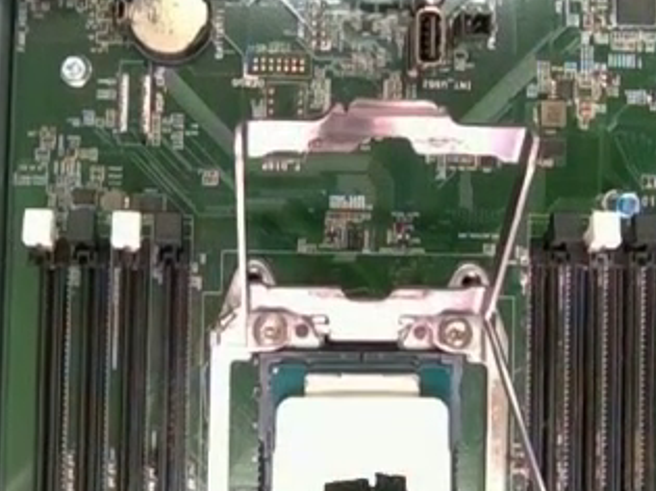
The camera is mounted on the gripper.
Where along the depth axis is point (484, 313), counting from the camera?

~21.2 cm

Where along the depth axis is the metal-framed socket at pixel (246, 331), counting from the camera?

~20.8 cm

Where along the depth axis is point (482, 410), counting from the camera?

~21.5 cm

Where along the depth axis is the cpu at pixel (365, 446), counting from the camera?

~20.7 cm

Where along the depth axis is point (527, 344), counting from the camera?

~21.5 cm

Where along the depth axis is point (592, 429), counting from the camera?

~21.5 cm

